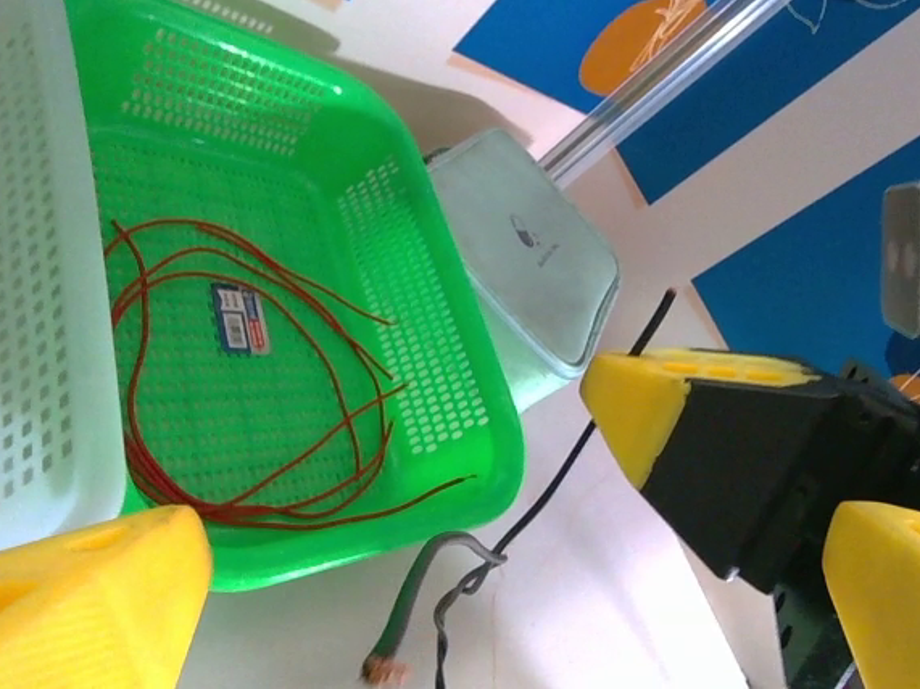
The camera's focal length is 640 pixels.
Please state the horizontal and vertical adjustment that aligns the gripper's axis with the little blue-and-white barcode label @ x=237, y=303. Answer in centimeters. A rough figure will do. Left by 19 cm, then down by 12 cm.
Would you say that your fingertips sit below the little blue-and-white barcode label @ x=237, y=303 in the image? Yes.
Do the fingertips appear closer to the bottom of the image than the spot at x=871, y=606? No.
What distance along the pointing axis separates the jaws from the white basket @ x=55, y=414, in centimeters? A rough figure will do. 14 cm.
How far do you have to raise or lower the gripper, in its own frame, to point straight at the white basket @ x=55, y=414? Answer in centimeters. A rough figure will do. Down by 8 cm.
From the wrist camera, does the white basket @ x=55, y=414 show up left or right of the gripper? Left.
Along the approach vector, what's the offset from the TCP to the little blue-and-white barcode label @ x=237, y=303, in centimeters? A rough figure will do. 33 cm.
